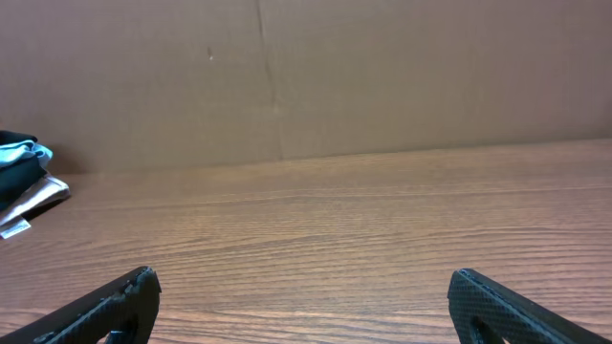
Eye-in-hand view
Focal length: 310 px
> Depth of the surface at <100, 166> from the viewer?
around 706 mm
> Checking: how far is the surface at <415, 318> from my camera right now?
around 286 mm
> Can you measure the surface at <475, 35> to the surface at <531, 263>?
around 372 mm
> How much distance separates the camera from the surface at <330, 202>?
around 484 mm
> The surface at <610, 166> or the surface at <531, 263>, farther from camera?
the surface at <610, 166>
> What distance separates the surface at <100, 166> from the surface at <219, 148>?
around 295 mm
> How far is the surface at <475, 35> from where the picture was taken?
around 508 mm
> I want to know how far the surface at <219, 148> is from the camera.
around 654 mm
